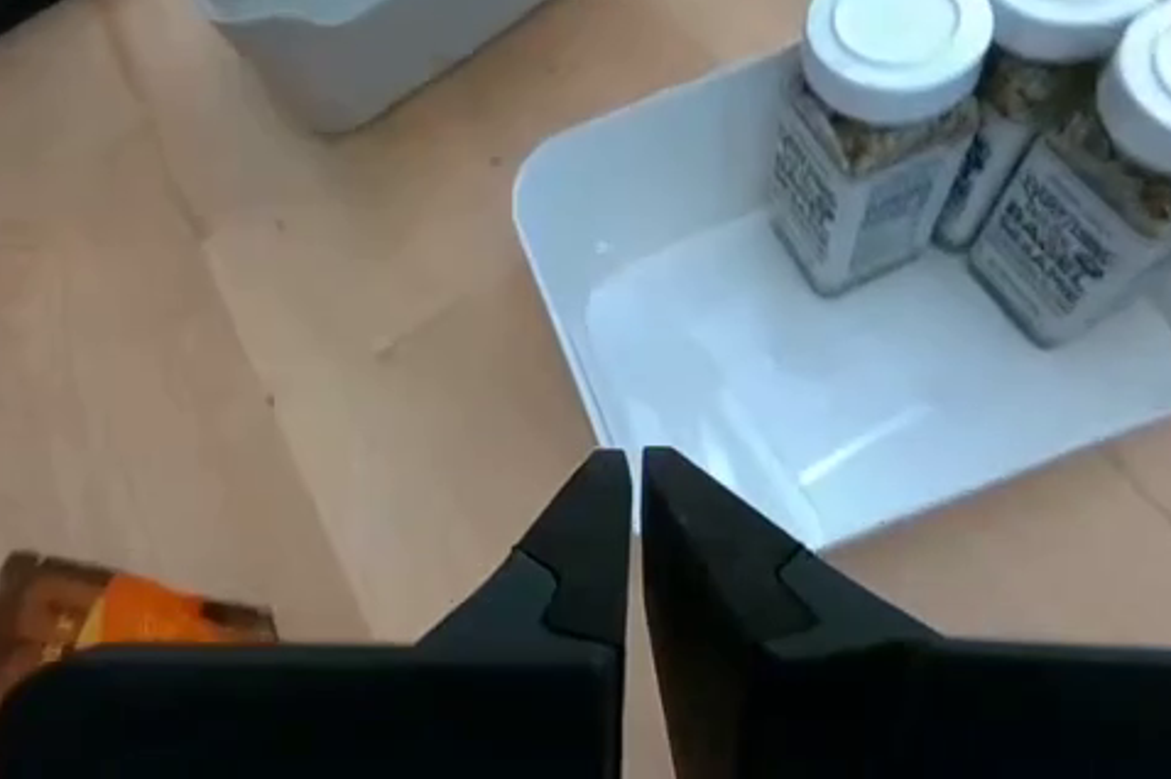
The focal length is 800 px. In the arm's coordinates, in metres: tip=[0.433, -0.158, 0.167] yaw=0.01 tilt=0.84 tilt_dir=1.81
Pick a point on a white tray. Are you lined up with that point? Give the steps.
White tray: pixel (750, 388)
Going straight down, the gripper lands at: (713, 621)
Gap right in the picture: about 0.019 m
Gap up in the picture: about 0.078 m
Picture right, in the arm's axes = (cos(yaw), sin(yaw)) = (cos(0.01), sin(0.01)) = (1.000, 0.010)
Picture up, in the arm's axes = (-sin(yaw), cos(yaw)) = (-0.010, 1.000)
Move = gap right * picture right + gap up * picture up = 0.019 * (1.000, 0.010) + 0.078 * (-0.010, 1.000) = (0.018, 0.078) m
New position = tip + move = (0.433, -0.158) + (0.018, 0.078) = (0.451, -0.080) m
Distance to move = sqrt(0.018^2 + 0.078^2) = 0.080 m
Lined up (within 0.02 m)? 0.080 >= 0.02, so no
